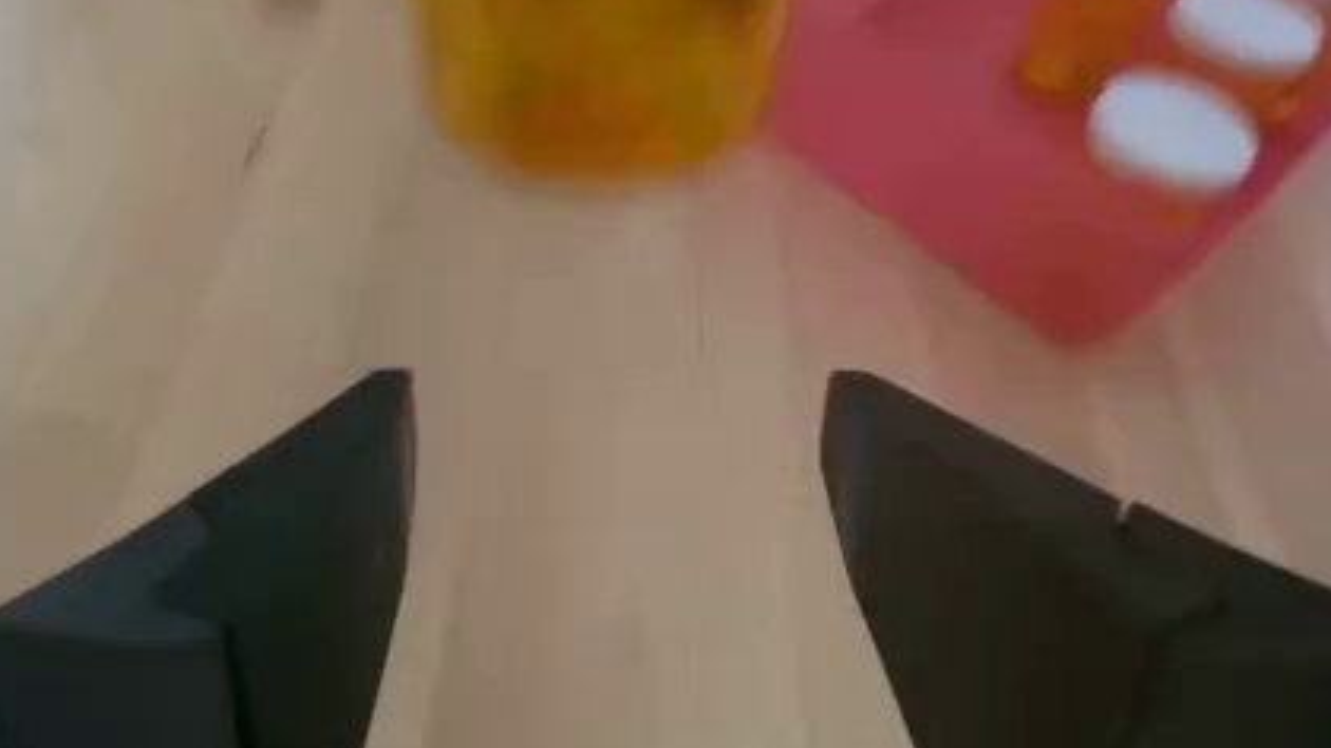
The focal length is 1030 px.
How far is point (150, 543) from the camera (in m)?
0.070
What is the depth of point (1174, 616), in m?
0.061
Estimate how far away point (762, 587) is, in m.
0.280
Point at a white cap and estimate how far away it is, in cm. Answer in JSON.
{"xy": [1174, 134], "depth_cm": 30.9}
